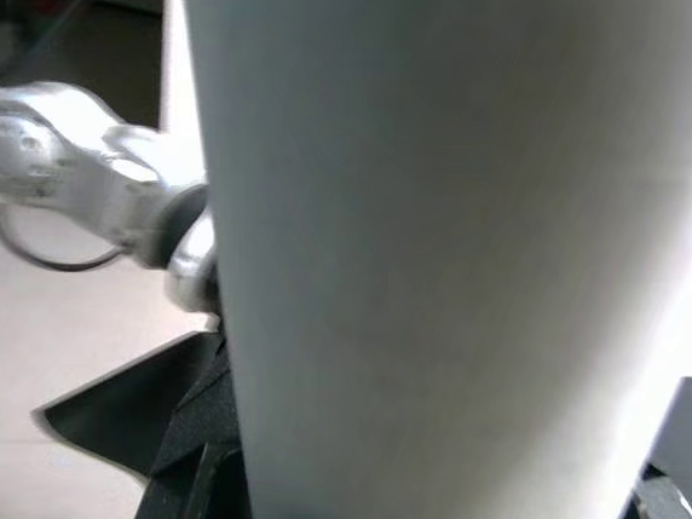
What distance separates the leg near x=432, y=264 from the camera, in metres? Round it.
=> 0.05 m
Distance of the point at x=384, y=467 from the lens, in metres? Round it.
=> 0.06 m
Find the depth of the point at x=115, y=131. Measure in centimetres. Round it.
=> 26 cm
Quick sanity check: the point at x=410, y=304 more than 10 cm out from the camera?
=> no
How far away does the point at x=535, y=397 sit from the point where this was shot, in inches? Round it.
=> 2 in
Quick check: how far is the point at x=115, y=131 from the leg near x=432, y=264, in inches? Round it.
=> 10 in
